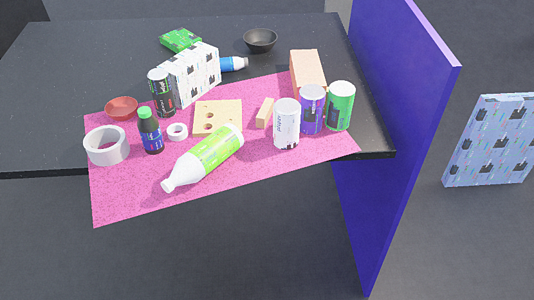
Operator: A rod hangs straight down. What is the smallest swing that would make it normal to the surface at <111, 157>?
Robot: 90°.
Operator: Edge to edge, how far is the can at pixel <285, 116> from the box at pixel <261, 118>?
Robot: 4 centimeters.
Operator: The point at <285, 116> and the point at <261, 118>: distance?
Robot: 13 centimeters.
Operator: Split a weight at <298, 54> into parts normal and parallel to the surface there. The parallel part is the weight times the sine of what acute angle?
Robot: 0°.
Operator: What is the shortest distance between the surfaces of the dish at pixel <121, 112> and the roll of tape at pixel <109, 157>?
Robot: 6 centimeters.
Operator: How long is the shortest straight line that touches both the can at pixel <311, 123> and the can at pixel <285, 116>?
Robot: 2 centimeters.
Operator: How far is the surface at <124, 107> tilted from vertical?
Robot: 90°.
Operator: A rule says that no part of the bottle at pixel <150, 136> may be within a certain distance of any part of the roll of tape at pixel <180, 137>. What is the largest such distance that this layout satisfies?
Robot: 2 centimeters.
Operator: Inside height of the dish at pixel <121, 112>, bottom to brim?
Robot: 2 centimeters.
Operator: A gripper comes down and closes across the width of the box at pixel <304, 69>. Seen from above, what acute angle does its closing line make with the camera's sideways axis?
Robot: 3°.
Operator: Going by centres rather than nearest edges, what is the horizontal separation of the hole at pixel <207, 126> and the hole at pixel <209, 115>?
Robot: 5 centimeters.
